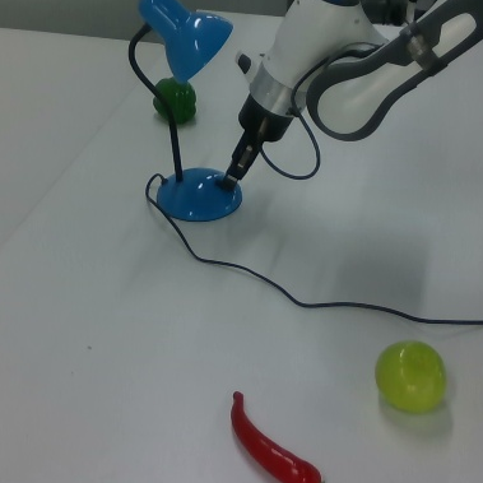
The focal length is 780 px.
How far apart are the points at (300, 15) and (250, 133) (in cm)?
19.2
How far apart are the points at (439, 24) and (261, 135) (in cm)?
31.6
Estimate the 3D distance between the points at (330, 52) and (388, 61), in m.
0.12
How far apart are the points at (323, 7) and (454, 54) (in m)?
0.18
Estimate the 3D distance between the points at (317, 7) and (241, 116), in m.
0.21
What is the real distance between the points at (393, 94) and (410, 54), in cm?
5.3
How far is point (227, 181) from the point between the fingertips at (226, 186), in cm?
2.4
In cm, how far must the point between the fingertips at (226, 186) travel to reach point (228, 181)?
2.5
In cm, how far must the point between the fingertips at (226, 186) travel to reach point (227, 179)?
2.8
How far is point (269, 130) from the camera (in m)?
1.12
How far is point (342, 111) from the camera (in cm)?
95.1
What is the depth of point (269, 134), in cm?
112.2
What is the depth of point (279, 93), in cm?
106.7
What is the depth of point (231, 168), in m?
1.16
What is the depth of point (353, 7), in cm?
99.3
